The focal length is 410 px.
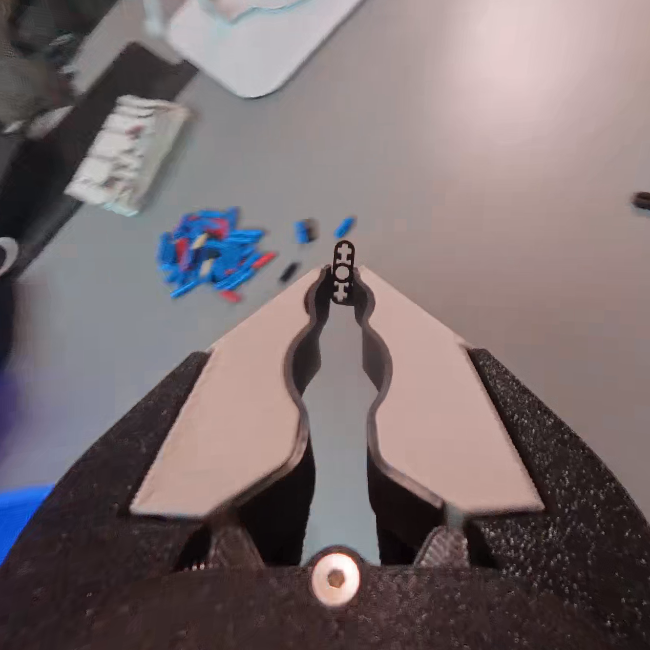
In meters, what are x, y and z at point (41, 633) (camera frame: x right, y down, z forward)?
(-0.034, 0.037, 0.054)

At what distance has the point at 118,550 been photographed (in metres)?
0.06

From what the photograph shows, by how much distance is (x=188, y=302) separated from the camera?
12.03 inches

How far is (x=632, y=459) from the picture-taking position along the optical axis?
0.602ft

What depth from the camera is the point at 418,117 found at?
10.81 inches

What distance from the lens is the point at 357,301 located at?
0.436 ft

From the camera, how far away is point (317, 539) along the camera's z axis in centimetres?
22.9

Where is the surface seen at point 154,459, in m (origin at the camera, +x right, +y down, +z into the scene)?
(-0.029, 0.023, 0.074)

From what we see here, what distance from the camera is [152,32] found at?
41.0cm

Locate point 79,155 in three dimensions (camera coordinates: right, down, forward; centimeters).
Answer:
(-22.9, -16.1, 40.2)

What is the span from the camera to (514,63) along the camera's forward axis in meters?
0.26

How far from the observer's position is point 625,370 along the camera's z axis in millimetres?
193
